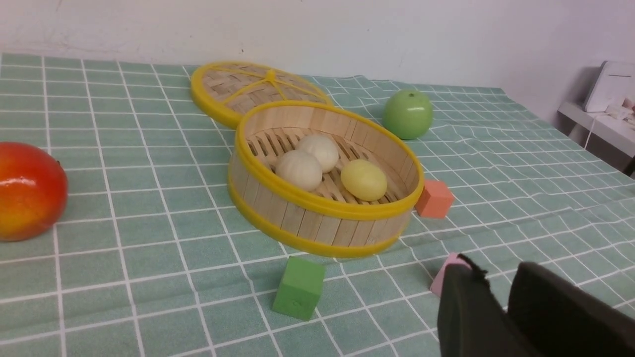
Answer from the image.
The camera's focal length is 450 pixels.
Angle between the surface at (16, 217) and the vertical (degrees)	9
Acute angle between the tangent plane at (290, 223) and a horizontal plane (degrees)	90
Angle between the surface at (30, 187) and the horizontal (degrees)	54
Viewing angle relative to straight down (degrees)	58
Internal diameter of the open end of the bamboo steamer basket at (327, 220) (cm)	21.2
